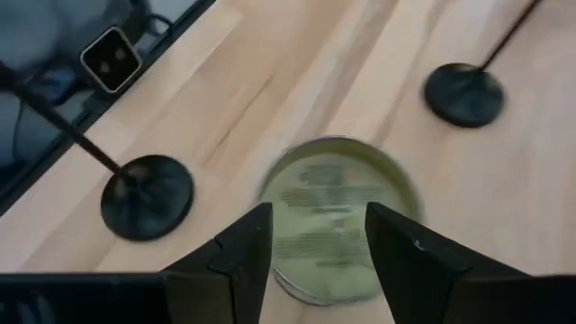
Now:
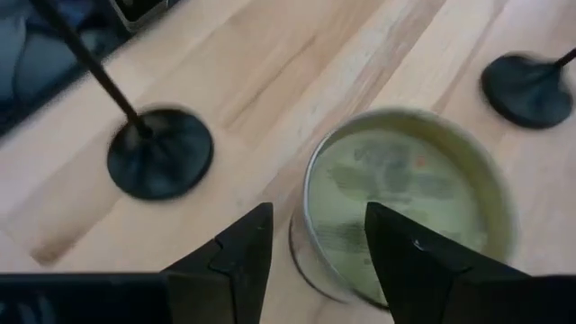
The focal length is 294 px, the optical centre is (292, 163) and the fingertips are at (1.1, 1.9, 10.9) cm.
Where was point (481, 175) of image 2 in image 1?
[402, 182]
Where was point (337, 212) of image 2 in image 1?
[291, 229]
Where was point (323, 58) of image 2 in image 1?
[282, 93]
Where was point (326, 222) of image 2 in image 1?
[280, 237]
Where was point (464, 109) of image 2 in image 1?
[410, 119]
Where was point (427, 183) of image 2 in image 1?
[362, 193]
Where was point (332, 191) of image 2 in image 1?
[284, 210]
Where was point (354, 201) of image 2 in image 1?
[302, 216]
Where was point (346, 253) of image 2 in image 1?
[300, 260]
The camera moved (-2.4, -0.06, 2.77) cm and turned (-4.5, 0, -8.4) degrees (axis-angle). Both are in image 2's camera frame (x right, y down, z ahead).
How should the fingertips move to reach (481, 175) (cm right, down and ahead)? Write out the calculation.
Match in image 1: (402, 182)
Lens distortion: small
Corrected for the turn = (402, 182) rotated by (4.5, 0, 8.4) degrees = (399, 175)
Disparity in x = 399 - 481 = -82 px
Pixels from centre = 399 - 292 = 107 px
Depth = (focal length * move right - pixels from centre * move ahead) / disparity = (294 * (-2.4) - 107 * 2.77) / (-82) = (-705.6 - 296.39) / (-82) = -1001.99 / (-82) = 12.2 cm
Right of the camera: about 8.0 cm
Down from the camera: about 0.5 cm
From the fingertips = (right, down, depth) - fingertips = (8.0, 0.5, 12.2) - (1.1, 1.9, 10.9) = (6.9, -1.4, 1.3) cm
Would the fingertips close on that exact spot? no
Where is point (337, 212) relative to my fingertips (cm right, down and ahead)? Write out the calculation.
Match in image 1: (291, 229)
Lens distortion: small
Corrected for the turn = (291, 229) rotated by (4.5, 0, 8.4) degrees = (283, 204)
Disparity in x = 283 - 337 = -54 px
Pixels from centre = 283 - 292 = -9 px
Depth = (focal length * move right - pixels from centre * move ahead) / disparity = (294 * (-2.4) - (-9) * 2.77) / (-54) = (-705.6 - (-24.93)) / (-54) = -680.67 / (-54) = 12.6 cm
Right of the camera = (x - centre x) * depth / focal length = (337 - 292) * 12.6 / 294 = 1.9 cm
Down from the camera = (y - centre y) * depth / focal length = (212 - 163) * 12.6 / 294 = 2.1 cm
From the fingertips = (right, down, depth) - fingertips = (1.9, 2.1, 12.6) - (1.1, 1.9, 10.9) = (0.8, 0.2, 1.7) cm
Would the fingertips close on that exact spot? maybe
